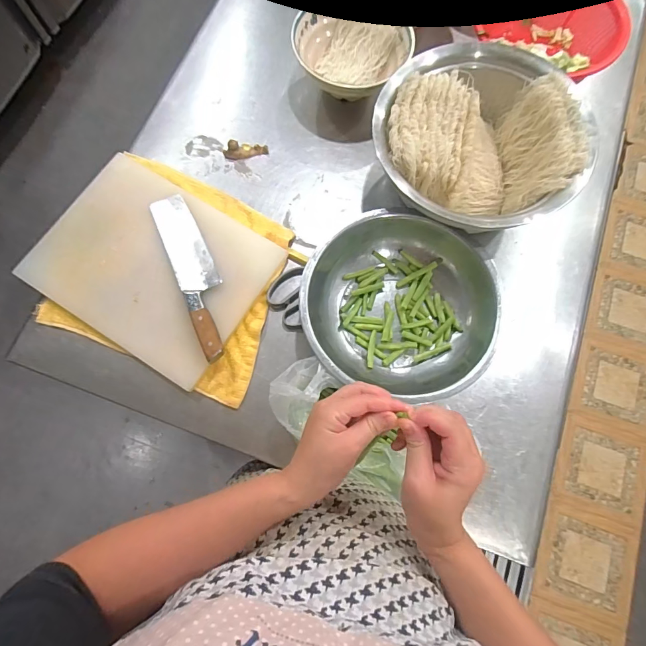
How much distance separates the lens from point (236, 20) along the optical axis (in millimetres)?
811

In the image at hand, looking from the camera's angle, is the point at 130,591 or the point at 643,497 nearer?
the point at 130,591

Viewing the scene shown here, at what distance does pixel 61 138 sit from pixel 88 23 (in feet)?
1.62

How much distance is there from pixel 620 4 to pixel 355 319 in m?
0.72

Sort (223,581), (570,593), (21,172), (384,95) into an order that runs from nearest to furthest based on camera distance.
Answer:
(223,581) < (384,95) < (570,593) < (21,172)

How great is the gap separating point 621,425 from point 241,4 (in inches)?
66.30

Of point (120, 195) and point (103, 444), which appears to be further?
point (103, 444)

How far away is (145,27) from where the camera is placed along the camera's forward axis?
72.28 inches

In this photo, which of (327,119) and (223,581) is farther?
(327,119)

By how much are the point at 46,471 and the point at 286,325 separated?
4.071ft

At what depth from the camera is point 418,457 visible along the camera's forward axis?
330mm

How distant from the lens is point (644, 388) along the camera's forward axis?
4.657ft

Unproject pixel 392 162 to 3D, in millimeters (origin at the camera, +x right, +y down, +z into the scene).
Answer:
(104, -239, 583)

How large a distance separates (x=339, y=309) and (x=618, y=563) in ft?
4.43

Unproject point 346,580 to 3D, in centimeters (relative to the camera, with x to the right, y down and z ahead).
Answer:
(1.8, 19.2, 29.4)

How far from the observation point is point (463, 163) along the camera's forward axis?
60.8 cm

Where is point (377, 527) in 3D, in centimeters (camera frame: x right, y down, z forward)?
(5.2, 19.4, 37.2)

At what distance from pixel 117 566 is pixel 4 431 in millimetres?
1412

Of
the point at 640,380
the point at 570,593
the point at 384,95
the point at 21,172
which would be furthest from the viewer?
the point at 21,172

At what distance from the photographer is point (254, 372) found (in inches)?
24.66

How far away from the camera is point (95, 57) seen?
1.74m

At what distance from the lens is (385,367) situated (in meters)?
0.63

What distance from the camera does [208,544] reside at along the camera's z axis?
32.5 centimetres
